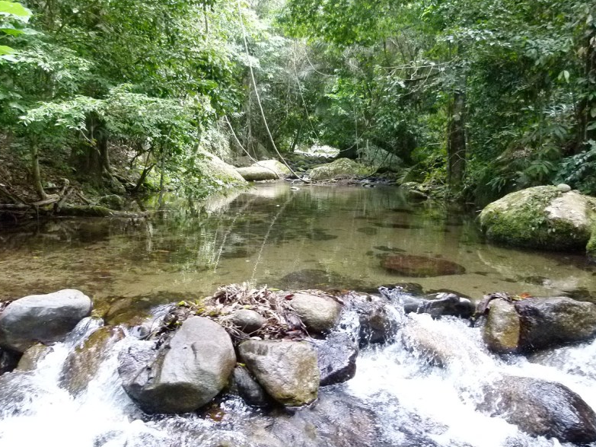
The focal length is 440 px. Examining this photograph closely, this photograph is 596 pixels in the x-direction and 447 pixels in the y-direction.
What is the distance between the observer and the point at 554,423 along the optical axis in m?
3.13

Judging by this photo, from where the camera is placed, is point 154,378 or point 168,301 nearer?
point 154,378

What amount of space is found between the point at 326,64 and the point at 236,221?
1456 centimetres

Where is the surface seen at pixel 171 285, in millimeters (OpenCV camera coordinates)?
(-1390, 687, 4891)

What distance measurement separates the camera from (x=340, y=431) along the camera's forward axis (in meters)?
3.08

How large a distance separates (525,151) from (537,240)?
3337mm

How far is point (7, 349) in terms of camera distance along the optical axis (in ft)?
12.1

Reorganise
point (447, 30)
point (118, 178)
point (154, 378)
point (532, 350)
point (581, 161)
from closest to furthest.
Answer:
point (154, 378) → point (532, 350) → point (581, 161) → point (447, 30) → point (118, 178)

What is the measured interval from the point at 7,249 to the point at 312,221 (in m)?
5.45

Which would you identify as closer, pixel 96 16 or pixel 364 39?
pixel 96 16

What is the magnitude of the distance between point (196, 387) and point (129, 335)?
1070mm

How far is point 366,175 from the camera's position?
2193 cm

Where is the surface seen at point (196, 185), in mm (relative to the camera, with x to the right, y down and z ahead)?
(-2366, -883, 10314)

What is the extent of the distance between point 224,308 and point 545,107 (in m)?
8.07

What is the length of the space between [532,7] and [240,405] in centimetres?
855

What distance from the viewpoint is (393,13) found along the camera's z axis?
11.1 m

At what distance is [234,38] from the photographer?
15873mm

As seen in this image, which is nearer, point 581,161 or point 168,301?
point 168,301

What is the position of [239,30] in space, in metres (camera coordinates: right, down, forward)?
(-2.00, -6.56, 15.15)

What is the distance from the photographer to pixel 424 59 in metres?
12.4

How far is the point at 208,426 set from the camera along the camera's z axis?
3065 mm

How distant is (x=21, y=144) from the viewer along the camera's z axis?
7.67 metres

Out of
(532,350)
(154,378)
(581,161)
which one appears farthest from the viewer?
(581,161)
